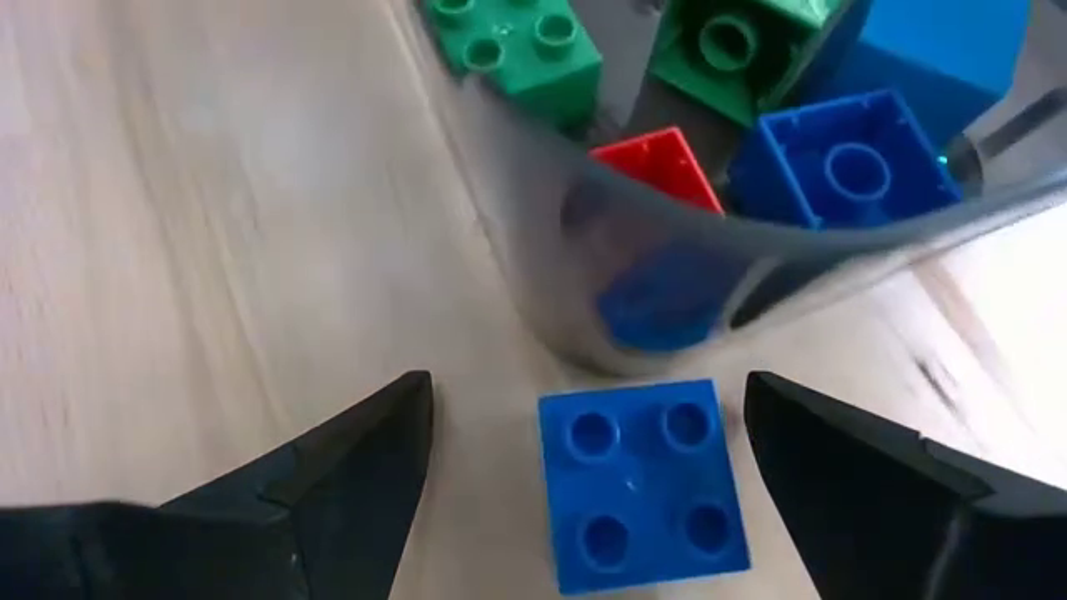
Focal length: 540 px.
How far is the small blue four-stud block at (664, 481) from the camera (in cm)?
8.8
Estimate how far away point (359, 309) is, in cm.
11.9
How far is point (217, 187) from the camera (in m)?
0.128
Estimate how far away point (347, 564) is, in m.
0.071
